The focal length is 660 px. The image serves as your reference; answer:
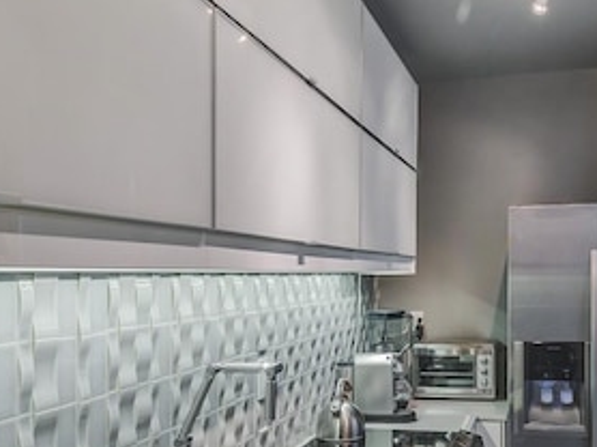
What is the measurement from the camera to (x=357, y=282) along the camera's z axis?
322cm

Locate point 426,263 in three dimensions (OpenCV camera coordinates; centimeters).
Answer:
(73, 24, 369)

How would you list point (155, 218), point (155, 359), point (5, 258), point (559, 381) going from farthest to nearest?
1. point (559, 381)
2. point (155, 359)
3. point (155, 218)
4. point (5, 258)

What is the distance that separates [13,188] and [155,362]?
82 cm

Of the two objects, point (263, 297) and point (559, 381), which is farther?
point (559, 381)

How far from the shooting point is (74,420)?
127 centimetres

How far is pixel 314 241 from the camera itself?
175 cm

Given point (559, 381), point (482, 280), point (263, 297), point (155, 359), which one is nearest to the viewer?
point (155, 359)

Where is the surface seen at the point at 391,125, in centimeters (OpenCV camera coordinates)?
(38, -38, 267)

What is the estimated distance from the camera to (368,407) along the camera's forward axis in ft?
9.17

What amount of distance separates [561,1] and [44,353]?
7.87 feet

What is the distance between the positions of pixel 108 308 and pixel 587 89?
300 centimetres

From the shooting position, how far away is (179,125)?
113cm

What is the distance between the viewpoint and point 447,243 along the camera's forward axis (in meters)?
3.67

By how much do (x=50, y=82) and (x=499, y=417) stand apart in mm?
2578

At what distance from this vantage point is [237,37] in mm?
1349

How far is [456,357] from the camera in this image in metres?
3.26

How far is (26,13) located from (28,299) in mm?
544

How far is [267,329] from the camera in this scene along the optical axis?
211 cm

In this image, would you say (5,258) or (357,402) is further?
(357,402)

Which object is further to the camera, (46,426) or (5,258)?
(46,426)

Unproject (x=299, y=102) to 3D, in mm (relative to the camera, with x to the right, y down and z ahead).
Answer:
(10, -288, 1660)

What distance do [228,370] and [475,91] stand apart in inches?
104
